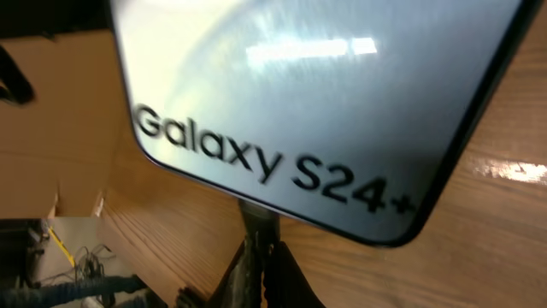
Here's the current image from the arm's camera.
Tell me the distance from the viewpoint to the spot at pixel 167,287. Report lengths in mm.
570
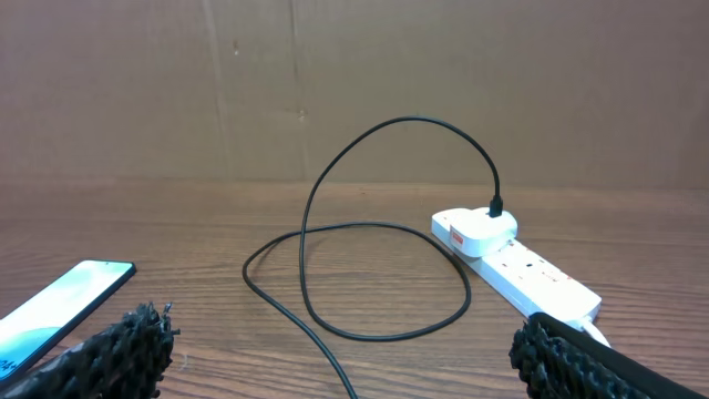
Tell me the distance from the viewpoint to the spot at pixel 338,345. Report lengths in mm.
316
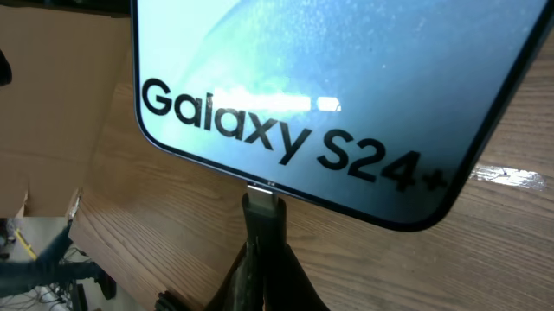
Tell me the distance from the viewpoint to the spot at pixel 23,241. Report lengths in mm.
2658
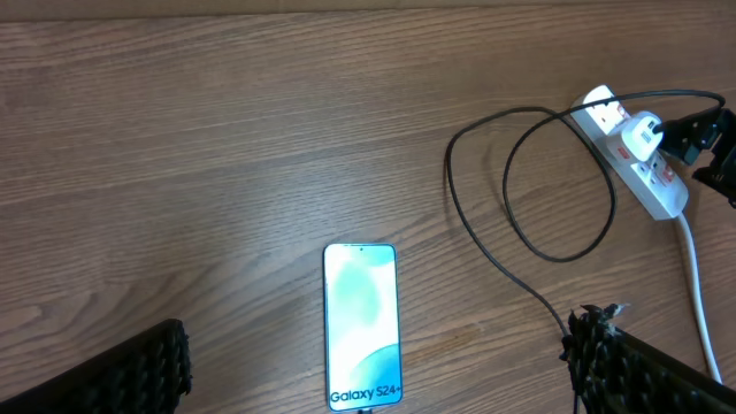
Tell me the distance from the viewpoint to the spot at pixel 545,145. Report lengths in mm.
489
